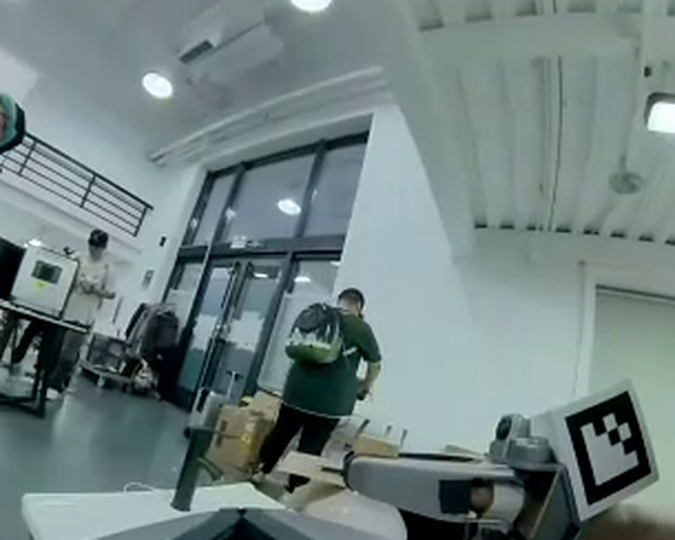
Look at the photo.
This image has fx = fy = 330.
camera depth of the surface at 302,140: 5.19 meters.
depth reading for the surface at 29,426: 1.35 meters.
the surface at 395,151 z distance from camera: 4.03 meters.
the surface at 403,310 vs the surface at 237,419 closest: The surface at 237,419.
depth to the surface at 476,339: 2.81 meters.
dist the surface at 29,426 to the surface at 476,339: 3.43 meters.
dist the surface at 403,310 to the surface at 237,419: 1.79 meters.
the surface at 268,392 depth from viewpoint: 3.14 meters.
